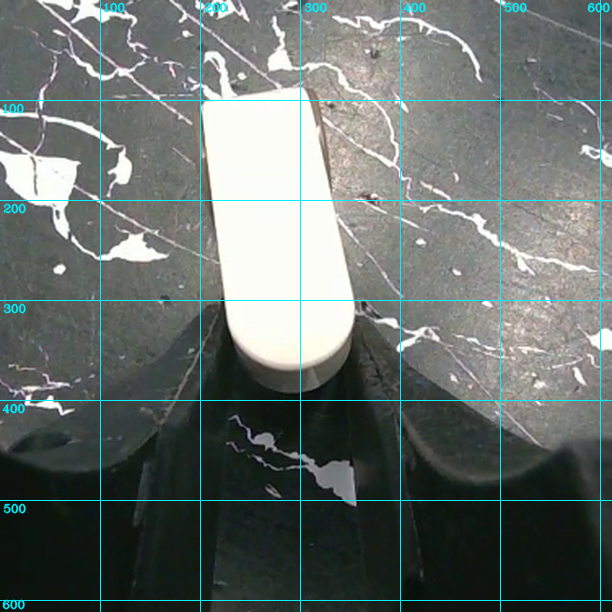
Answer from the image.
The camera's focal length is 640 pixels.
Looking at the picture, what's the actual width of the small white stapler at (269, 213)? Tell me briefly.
Looks like 0.022 m.

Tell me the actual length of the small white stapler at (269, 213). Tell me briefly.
Looks like 0.058 m.

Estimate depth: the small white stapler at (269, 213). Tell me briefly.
Somewhere near 0.117 m.

